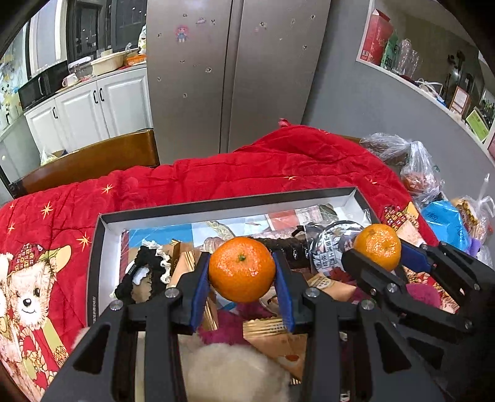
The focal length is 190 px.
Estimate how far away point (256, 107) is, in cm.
95.2
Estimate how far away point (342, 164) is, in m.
0.293
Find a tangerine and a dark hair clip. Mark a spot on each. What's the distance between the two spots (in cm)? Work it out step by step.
Tangerine: at (242, 269), depth: about 9.2 cm
Dark hair clip: at (285, 244), depth: about 15.7 cm
Offset in the image plane: about 3.6 cm
Depth offset = 15.7 - 9.2 = 6.5 cm
Total distance = sqrt(offset in the image plane^2 + depth offset^2) = sqrt(3.6^2 + 6.5^2) = 7.4 cm
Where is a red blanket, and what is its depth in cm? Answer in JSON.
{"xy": [217, 173], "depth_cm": 25.9}
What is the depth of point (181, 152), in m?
1.088
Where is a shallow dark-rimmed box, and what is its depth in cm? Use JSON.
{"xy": [93, 266], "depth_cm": 12.5}
